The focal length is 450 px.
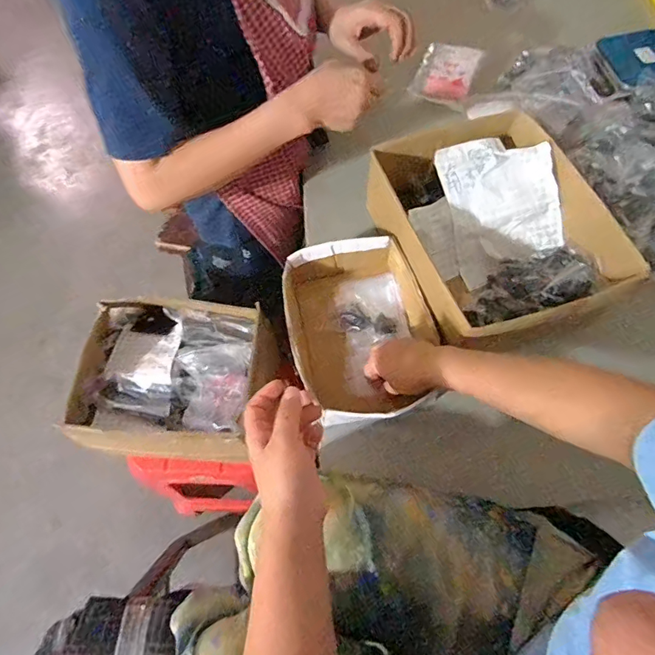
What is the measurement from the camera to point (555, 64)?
33.53 inches

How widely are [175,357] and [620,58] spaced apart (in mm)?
1016

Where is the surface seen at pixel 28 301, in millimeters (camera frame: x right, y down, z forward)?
(-1381, -119, 2055)

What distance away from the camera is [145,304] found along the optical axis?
0.844m

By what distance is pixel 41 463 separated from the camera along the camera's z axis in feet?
5.056

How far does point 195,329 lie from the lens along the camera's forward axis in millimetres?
838

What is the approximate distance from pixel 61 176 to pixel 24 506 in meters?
1.499

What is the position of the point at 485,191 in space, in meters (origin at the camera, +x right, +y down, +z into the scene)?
(0.228, -0.197, 0.645)

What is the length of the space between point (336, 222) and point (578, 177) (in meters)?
0.356

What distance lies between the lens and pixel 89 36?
0.486 metres

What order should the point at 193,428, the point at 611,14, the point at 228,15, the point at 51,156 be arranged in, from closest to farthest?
the point at 228,15
the point at 193,428
the point at 611,14
the point at 51,156

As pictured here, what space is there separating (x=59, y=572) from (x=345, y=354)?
1.426m

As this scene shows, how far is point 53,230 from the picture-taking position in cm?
193.9

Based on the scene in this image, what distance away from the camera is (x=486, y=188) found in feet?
2.109

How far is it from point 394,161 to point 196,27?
1.052 ft

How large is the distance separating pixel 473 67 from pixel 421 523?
2.916 feet

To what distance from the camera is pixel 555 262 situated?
0.640m

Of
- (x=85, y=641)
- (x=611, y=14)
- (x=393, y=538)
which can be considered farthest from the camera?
(x=611, y=14)

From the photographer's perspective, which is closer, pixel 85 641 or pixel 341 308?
pixel 341 308

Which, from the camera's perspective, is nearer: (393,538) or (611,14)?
(393,538)

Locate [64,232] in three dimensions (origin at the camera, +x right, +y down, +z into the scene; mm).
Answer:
(-1152, -416, 1947)

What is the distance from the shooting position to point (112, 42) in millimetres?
491
